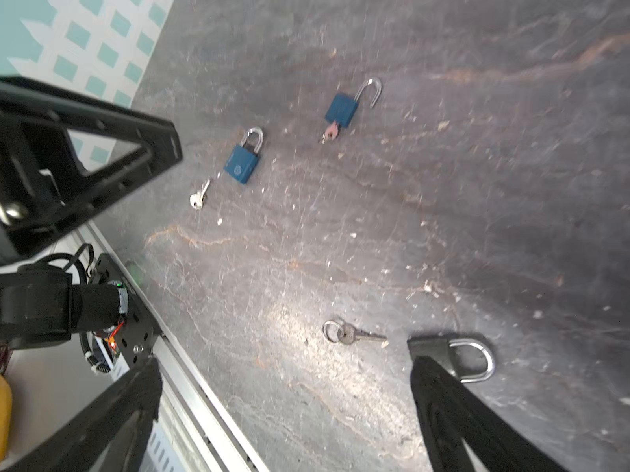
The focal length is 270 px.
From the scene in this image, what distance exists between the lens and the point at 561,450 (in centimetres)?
18.0

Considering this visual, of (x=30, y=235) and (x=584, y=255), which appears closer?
(x=30, y=235)

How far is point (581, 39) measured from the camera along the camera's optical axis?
20.1 cm

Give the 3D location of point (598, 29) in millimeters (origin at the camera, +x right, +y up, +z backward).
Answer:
(192, 133, -198)

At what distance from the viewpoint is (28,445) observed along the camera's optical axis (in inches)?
17.61

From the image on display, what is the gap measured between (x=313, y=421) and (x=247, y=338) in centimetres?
9.7

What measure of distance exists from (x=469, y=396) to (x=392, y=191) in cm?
18.2

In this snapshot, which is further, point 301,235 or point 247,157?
point 247,157

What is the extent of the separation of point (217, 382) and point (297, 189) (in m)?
0.220

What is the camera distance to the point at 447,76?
233mm

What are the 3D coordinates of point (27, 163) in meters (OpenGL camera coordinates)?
(-0.117, 0.028, -0.094)

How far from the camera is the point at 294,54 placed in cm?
30.8

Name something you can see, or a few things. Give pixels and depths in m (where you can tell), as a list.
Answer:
- larger blue padlock (242,163): 0.303 m
- ring (325,331)
- small blue padlock (343,109): 0.261 m
- loose silver key (199,195): 0.340 m
- black padlock (455,355): 0.204 m

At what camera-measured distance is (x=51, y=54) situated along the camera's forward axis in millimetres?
403

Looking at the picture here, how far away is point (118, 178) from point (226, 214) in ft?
0.681

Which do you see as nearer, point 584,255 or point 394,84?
point 584,255

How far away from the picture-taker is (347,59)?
27.7cm

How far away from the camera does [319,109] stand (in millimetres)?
284
